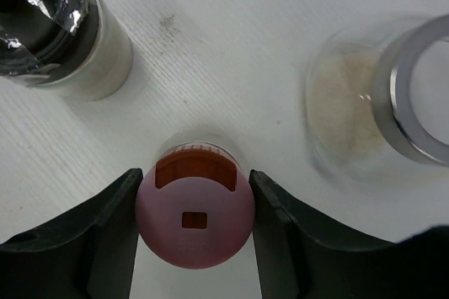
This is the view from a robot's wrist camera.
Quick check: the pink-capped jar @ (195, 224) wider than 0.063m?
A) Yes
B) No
B) No
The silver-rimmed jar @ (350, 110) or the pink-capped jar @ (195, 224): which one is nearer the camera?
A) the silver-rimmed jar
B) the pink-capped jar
B) the pink-capped jar
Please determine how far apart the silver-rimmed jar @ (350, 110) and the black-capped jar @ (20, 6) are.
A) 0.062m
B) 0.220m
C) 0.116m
B) 0.220m
